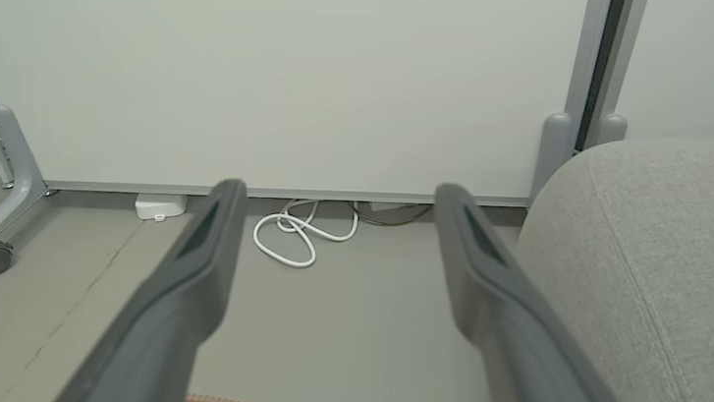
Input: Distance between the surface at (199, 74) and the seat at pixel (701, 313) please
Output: 0.695 metres
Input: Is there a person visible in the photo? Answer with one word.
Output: No
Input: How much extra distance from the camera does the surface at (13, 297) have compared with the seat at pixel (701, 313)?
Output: 0.481 metres
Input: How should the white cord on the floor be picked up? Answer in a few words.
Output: Grip a loop gently, without yanking
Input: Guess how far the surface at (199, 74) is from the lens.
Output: 0.740 metres
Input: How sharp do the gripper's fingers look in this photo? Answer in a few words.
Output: Blurry and out of focus
